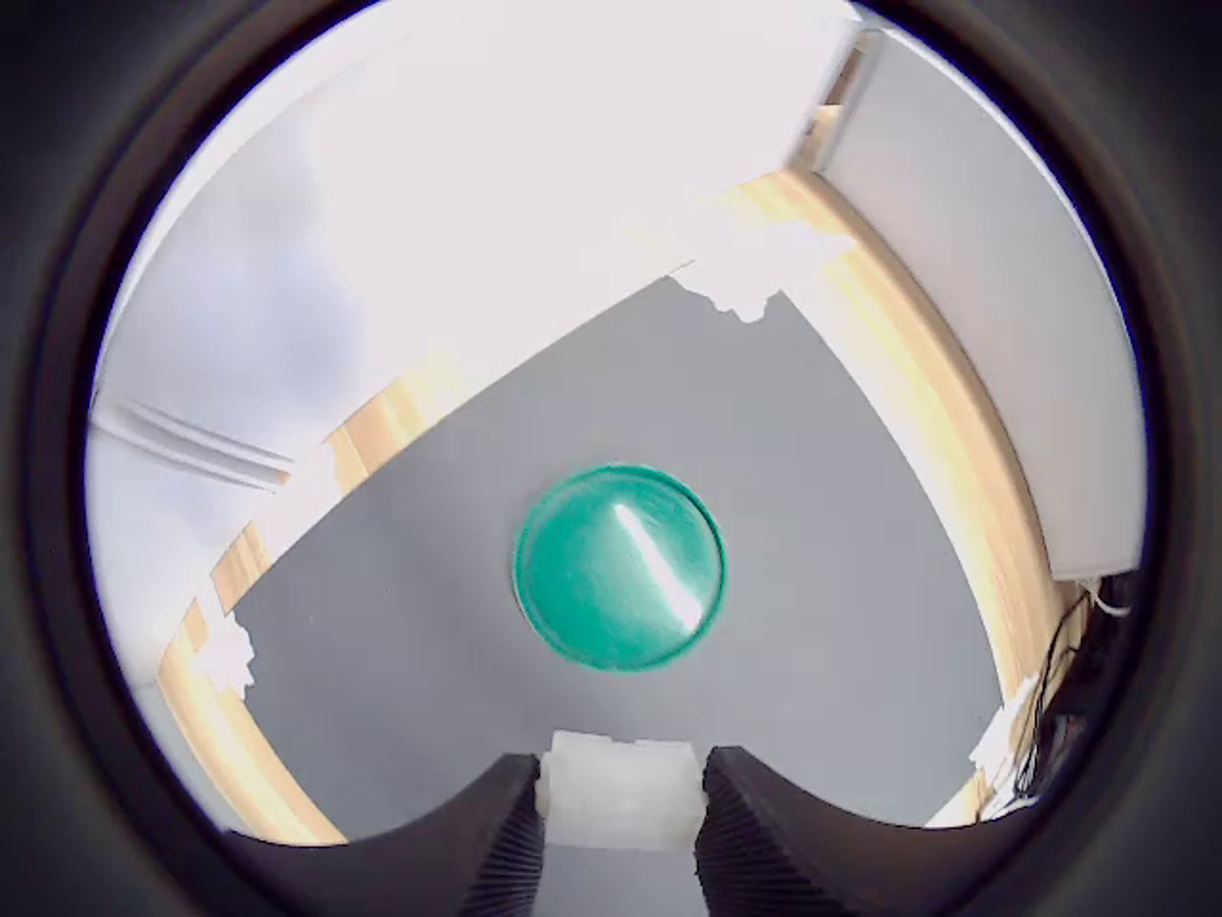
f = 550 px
breadth of the green lid: 3 in
